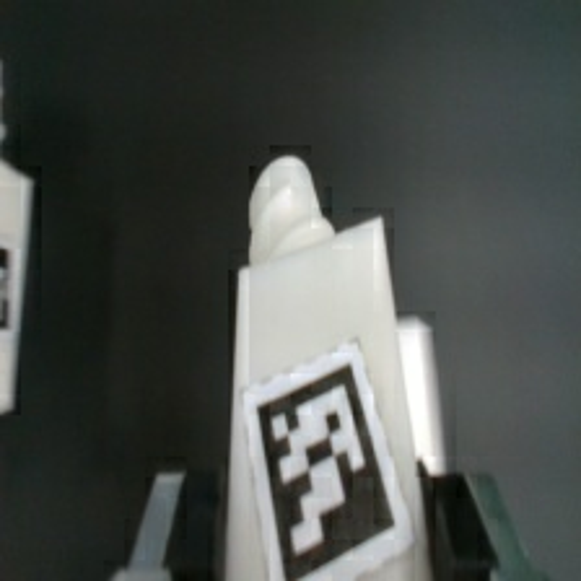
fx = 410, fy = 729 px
Tell me how far into the scene the spot at pixel (465, 271) sits, measured from the camera. I need it in centimetres. Roughly is fine. Digits only. 21
Distance of the spot at pixel (211, 164) from the lens? I need it in centimetres. Roughly is fine. Digits only. 21
Along the viewing direction, how far away is the spot at pixel (452, 133)? I need it in centimetres. Roughly is fine. Digits only. 22
Tell me the distance from the viewpoint to the spot at pixel (55, 460). I need it in centimetres. Roughly is fine. Digits only. 18
What's the depth to the spot at pixel (63, 60)? I need it in centimetres. Roughly is fine. Digits only. 21
